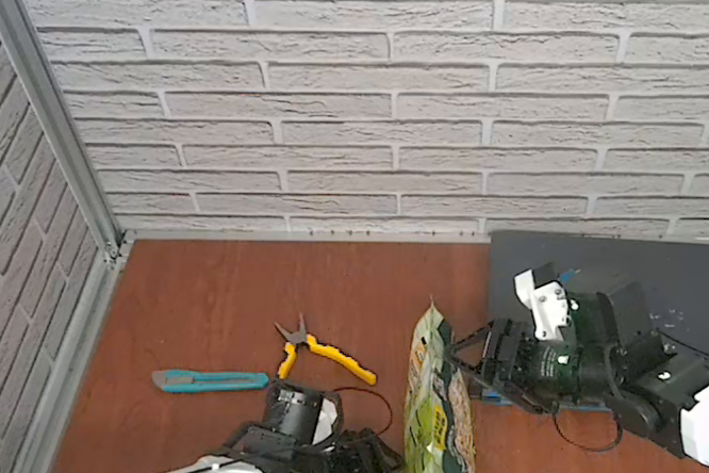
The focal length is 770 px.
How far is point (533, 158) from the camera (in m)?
1.154
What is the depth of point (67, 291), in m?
1.151
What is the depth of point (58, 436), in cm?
102.4
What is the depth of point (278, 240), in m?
1.254
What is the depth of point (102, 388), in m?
1.061
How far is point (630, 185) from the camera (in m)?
1.200
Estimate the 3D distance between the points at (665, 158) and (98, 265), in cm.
91.7
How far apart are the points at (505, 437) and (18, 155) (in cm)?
73.6
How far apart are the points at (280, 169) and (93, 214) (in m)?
0.303
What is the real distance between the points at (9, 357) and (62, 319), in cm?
15.4
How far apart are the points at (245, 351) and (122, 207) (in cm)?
35.0
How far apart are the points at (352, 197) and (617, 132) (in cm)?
41.3
